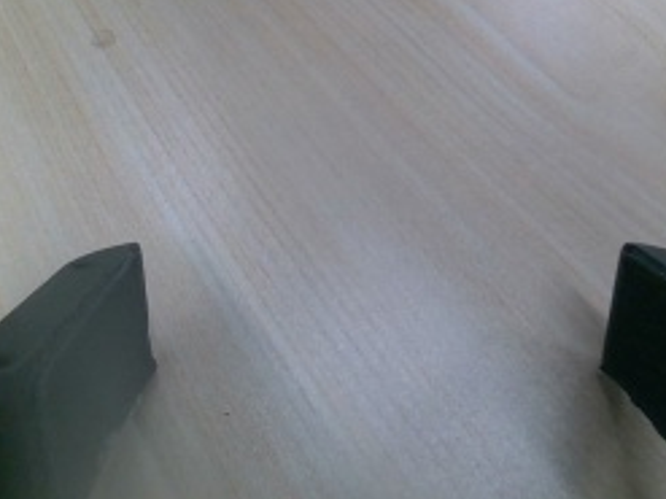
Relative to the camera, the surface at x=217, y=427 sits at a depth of 0.098m.
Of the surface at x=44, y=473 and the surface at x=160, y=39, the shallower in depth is the surface at x=44, y=473.
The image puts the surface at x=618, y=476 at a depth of 0.095m.
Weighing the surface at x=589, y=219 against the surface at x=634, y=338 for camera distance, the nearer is the surface at x=634, y=338.
